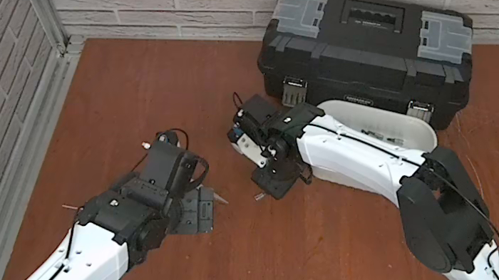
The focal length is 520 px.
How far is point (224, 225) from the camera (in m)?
0.95
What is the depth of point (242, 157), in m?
0.91
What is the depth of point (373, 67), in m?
0.96
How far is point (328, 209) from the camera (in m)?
0.96
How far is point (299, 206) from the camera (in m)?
0.96
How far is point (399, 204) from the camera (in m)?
0.58
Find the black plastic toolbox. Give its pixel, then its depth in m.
(319, 45), 0.978 m
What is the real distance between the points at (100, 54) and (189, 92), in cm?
25.1
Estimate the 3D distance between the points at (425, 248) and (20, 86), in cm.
90.0
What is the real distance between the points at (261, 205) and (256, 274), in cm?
12.9
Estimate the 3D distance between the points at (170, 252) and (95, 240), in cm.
38.9
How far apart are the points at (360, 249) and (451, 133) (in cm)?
32.6
